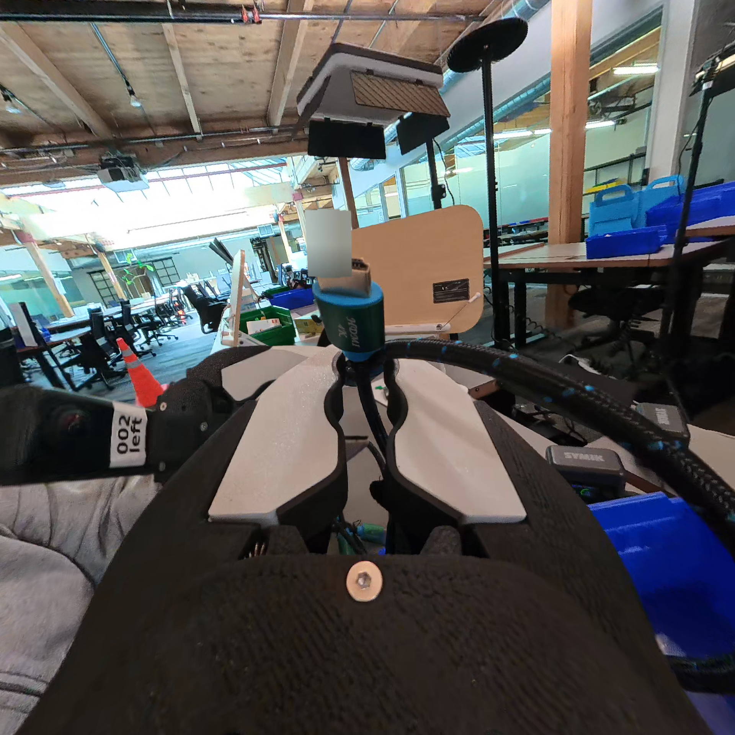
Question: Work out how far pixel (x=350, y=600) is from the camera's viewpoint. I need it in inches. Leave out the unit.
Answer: 1.9

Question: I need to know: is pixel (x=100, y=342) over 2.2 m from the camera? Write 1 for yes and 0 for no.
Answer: 1

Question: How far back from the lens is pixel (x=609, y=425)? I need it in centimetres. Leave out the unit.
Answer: 6.2

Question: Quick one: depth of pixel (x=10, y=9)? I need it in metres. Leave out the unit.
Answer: 2.172

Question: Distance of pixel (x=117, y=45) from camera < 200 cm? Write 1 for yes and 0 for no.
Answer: 0

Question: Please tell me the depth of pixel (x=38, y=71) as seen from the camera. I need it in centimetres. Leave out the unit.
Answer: 299.5

